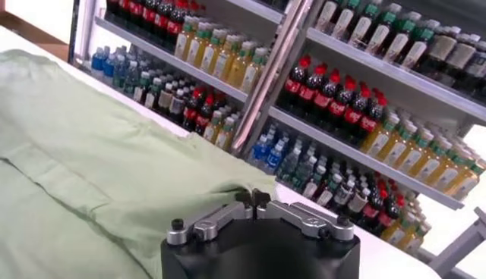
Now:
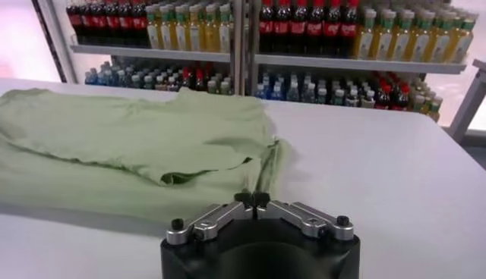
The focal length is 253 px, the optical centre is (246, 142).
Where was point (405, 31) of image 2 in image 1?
[420, 149]
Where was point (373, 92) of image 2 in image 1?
[369, 192]
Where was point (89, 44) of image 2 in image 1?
[115, 24]
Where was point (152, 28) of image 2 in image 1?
[183, 37]
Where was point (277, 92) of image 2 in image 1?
[277, 151]
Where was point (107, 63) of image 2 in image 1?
[124, 48]
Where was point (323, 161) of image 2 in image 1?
out of view
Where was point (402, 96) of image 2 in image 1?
[395, 207]
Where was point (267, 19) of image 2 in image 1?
[296, 79]
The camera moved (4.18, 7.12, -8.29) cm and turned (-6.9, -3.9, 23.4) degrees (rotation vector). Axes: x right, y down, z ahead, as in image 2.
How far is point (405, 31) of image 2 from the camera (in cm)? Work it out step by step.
Match in image 1: (420, 149)
Lens distortion: small
With the camera's turn undone = (420, 149) rotated by (6.9, 3.9, -23.4) degrees = (431, 40)
Parallax in x = 431 − 405 = 26 px
Pixels from centre = 431 − 246 = 185 px
Depth = (focal length × move right − pixels from centre × move ahead) / parallax = (253 × 4.18 − 185 × (-8.29)) / 26 = (1057.54 − (-1533.65)) / 26 = 2591.19 / 26 = 99.7 cm
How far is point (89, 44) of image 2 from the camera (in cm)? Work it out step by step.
Match in image 1: (115, 24)
Lens distortion: small
With the camera's turn undone = (115, 24) rotated by (6.9, 3.9, -23.4) degrees = (88, 52)
Parallax in y = 52 − 44 = 8 px, too small to triangulate
Depth ≈ 129.6 cm
